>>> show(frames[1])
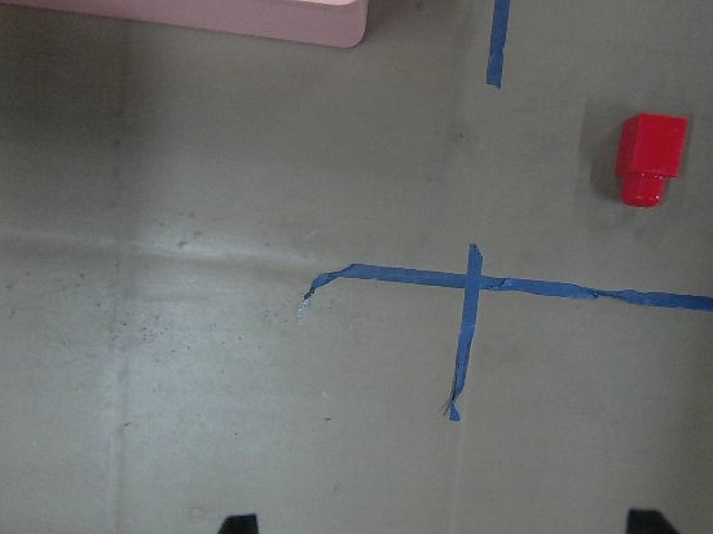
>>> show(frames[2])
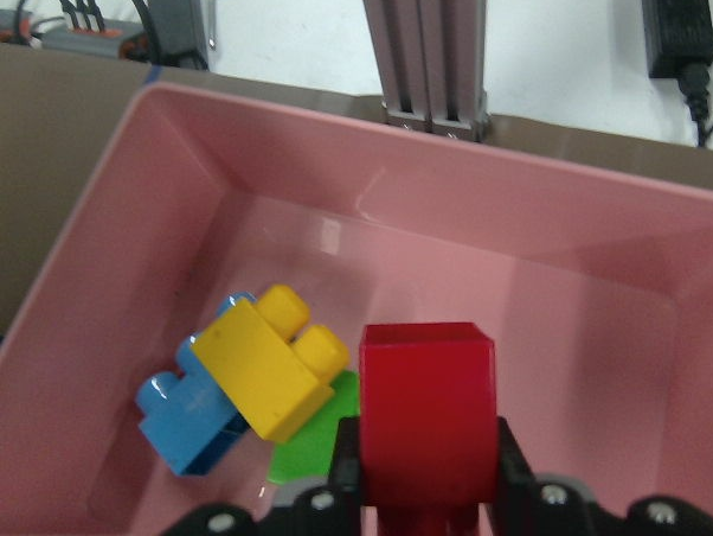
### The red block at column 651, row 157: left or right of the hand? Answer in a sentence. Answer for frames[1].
The side of the gripper that the red block at column 651, row 157 is on is the right.

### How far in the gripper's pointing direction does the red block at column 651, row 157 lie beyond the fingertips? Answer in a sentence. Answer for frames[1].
The red block at column 651, row 157 lies ahead of the gripper tips, along the gripper axis, by 240 millimeters.

